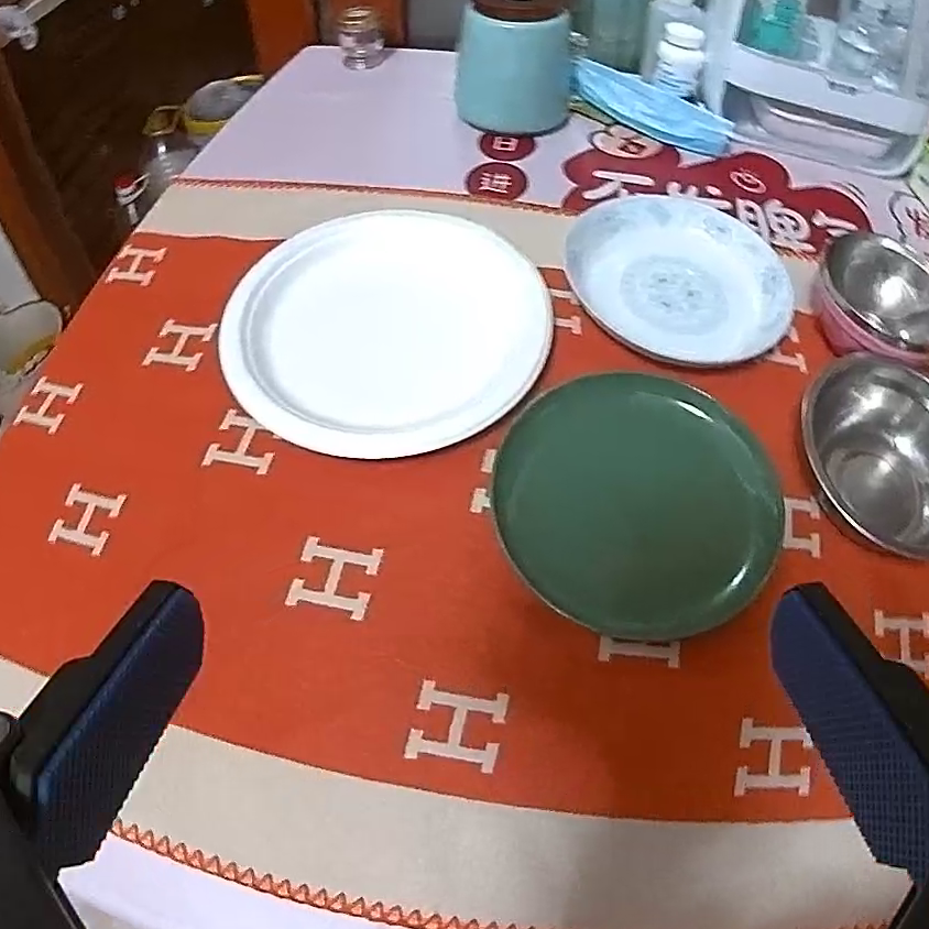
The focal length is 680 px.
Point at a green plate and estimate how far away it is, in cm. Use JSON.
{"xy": [636, 517], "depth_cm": 38.7}
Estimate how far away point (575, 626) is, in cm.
35.1
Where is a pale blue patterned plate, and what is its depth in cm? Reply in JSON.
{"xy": [678, 294], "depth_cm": 49.7}
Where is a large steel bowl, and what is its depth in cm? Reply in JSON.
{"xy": [895, 452], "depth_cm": 41.1}
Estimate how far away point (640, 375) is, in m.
0.431
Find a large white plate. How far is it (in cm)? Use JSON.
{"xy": [384, 347], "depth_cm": 46.2}
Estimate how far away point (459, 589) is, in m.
0.363
